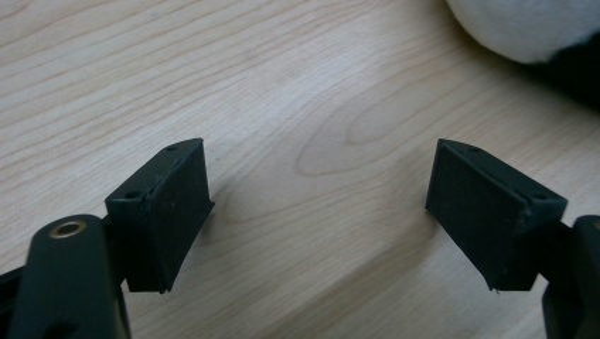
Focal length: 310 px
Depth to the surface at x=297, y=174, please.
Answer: Around 107 mm
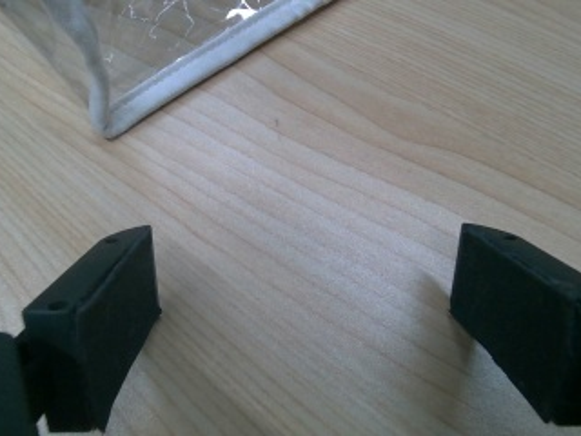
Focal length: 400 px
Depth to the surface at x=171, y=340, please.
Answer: Around 110 mm
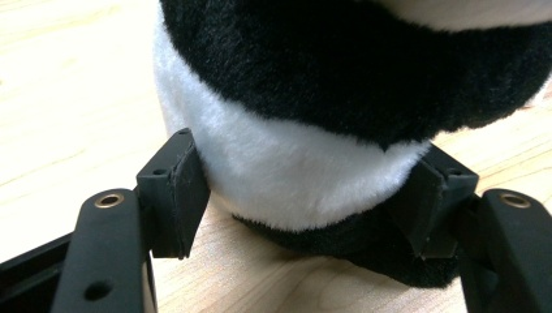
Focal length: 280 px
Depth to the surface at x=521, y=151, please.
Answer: Around 153 mm
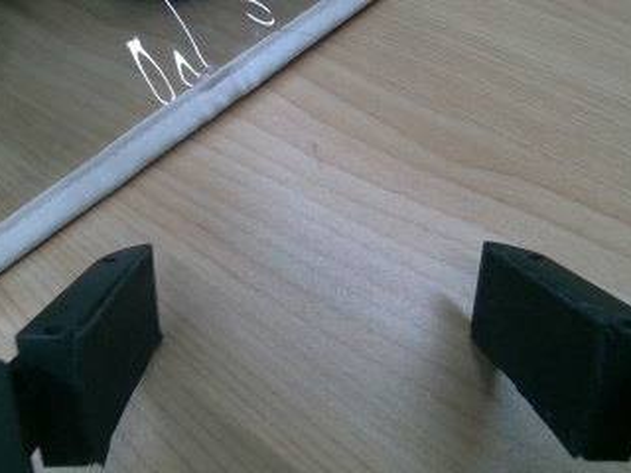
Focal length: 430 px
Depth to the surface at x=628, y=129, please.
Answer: Around 157 mm
